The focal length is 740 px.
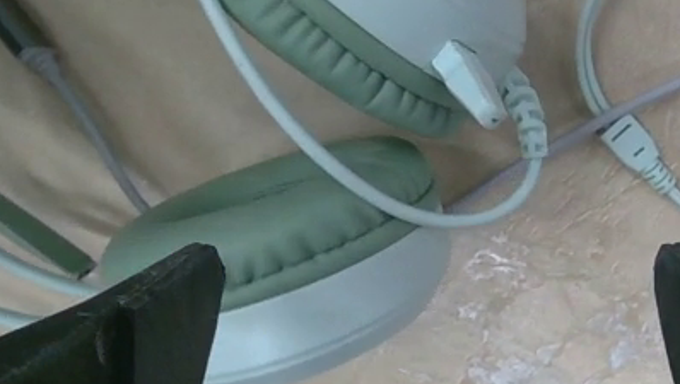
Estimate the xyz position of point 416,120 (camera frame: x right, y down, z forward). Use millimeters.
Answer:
(19, -18, 184)

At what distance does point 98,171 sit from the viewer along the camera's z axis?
0.304m

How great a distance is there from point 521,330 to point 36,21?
21.7 cm

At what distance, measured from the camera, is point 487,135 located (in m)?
0.256

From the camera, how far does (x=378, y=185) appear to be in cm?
20.4

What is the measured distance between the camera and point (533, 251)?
260 mm

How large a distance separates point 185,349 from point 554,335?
169 mm

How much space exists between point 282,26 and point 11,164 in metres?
0.188

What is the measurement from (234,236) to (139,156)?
0.392ft

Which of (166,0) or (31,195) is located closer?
(166,0)

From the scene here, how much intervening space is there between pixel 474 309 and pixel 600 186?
0.213 feet

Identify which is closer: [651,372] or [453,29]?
[453,29]

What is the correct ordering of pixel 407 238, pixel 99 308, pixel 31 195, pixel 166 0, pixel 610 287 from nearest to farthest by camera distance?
pixel 99 308 → pixel 407 238 → pixel 610 287 → pixel 166 0 → pixel 31 195

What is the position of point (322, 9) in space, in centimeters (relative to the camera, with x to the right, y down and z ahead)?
(-0.3, -4.0, 16.5)

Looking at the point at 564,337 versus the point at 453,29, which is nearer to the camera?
the point at 453,29

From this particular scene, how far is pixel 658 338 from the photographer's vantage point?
254 millimetres

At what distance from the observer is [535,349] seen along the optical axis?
0.268m

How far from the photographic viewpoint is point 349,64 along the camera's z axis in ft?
0.566

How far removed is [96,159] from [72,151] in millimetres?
10

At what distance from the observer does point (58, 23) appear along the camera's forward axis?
295 millimetres

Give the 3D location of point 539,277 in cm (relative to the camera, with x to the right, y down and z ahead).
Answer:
(7.2, 3.1, 26.2)

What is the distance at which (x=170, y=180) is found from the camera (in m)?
0.296

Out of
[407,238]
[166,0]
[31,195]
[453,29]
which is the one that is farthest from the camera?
[31,195]
